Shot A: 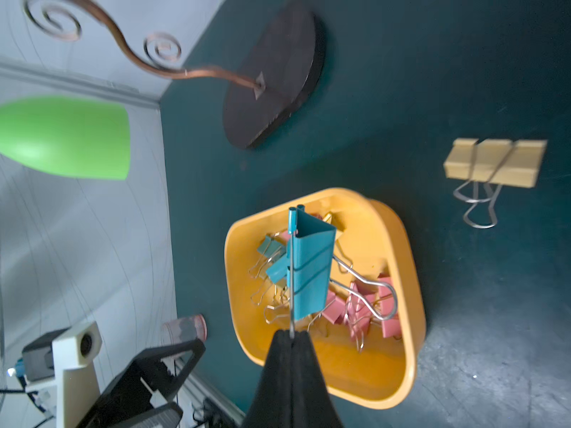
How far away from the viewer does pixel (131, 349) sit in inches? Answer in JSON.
{"result_in": 25.6}

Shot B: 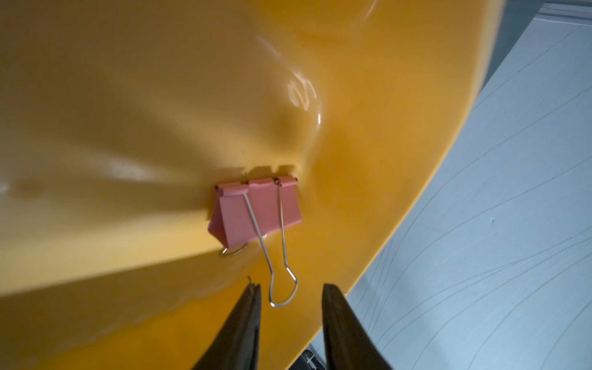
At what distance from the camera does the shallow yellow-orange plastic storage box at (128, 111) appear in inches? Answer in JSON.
{"result_in": 2.4}

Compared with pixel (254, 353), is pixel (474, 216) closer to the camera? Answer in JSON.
{"result": false}

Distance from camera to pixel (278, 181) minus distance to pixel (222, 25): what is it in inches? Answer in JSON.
{"result_in": 2.0}

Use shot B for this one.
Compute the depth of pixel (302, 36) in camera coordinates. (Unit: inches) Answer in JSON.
{"result_in": 3.2}

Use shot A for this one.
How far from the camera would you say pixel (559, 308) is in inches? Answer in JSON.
{"result_in": 6.3}

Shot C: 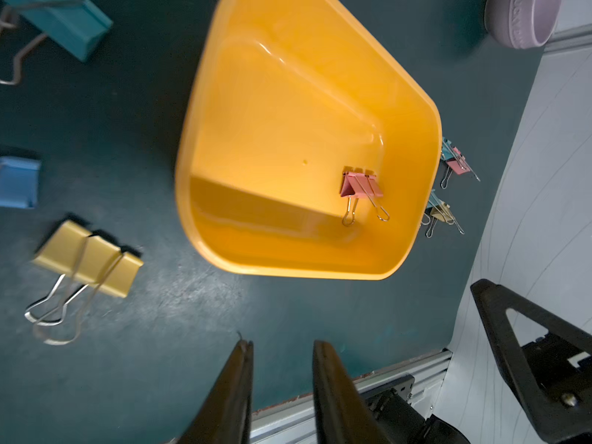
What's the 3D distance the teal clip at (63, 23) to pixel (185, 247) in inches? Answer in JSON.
{"result_in": 5.4}

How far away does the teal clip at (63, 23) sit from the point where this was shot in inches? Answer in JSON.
{"result_in": 4.4}

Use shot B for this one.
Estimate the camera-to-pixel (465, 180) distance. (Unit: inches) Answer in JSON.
{"result_in": 17.6}

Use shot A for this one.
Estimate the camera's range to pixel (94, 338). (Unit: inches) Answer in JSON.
{"result_in": 9.3}

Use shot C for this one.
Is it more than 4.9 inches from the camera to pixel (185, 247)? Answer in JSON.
{"result": true}

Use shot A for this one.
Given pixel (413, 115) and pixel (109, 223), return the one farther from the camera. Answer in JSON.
{"result": "pixel (109, 223)"}

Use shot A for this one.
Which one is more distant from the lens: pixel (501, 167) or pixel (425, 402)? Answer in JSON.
{"result": "pixel (425, 402)"}

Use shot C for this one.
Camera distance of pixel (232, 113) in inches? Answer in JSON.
{"result_in": 7.2}

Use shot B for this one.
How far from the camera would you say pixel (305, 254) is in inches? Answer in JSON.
{"result_in": 5.2}

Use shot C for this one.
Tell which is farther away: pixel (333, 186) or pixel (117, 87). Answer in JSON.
{"result": "pixel (333, 186)"}

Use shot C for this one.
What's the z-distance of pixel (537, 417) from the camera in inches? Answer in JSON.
{"result_in": 6.1}

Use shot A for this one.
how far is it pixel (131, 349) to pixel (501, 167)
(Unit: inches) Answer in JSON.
{"result_in": 32.7}

